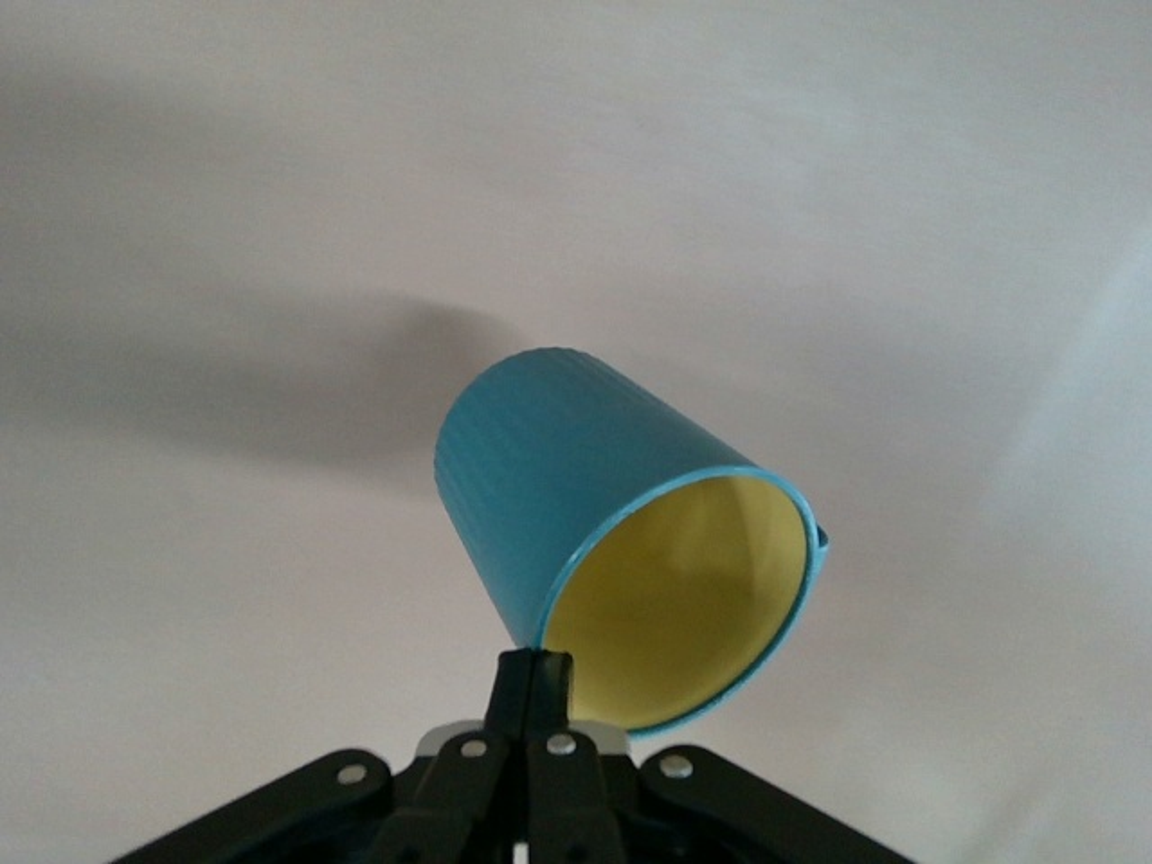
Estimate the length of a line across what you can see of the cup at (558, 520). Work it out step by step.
Actual size ≈ 11.3 cm
Opposite edges: (437, 442), (767, 654)
Size in the image = √((767 - 437)² + (654 - 442)²) = 392 px
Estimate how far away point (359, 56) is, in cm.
25.9
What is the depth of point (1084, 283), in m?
0.365
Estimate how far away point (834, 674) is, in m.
0.454
